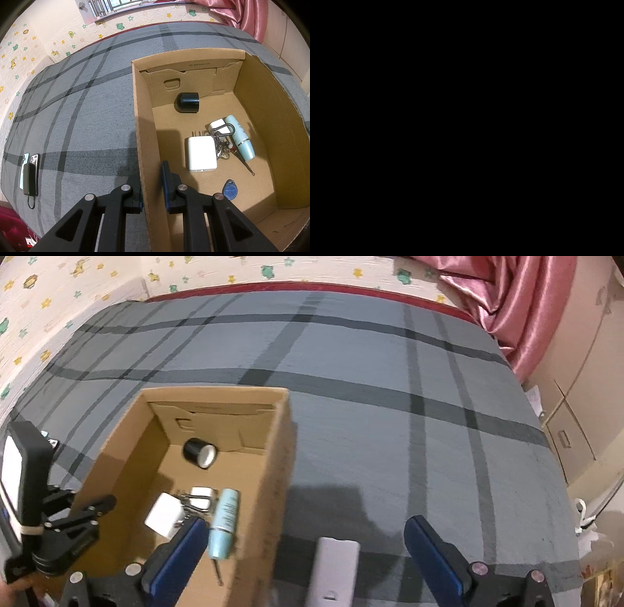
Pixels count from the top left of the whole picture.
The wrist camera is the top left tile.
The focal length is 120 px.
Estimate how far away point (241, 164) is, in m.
0.157
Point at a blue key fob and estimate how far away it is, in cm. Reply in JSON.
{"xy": [230, 190], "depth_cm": 14.1}
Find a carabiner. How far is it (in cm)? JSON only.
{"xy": [233, 129], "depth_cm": 16.3}
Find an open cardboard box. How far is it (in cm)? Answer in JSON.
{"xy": [143, 124], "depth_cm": 11.5}
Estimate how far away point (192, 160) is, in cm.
15.8
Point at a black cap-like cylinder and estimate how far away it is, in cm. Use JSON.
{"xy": [187, 102], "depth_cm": 19.8}
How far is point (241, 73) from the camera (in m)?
0.170
